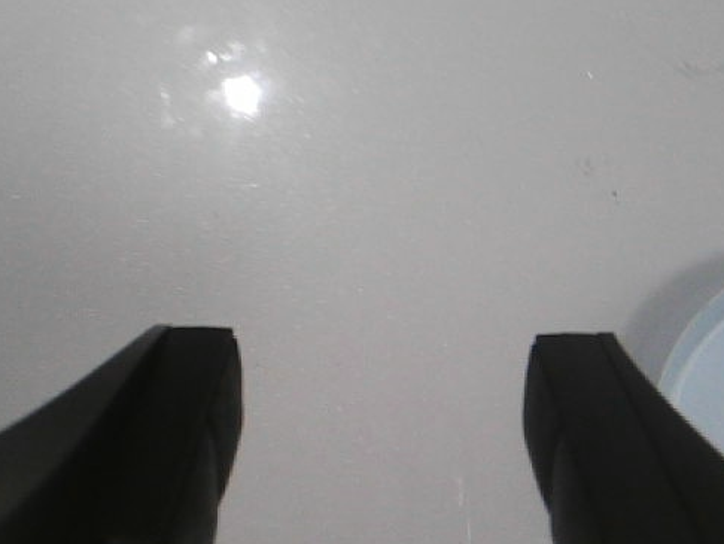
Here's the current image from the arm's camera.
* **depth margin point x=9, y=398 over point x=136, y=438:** 27.5 centimeters
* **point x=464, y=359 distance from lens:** 34.8 centimeters
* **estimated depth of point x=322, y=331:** 35.6 centimeters
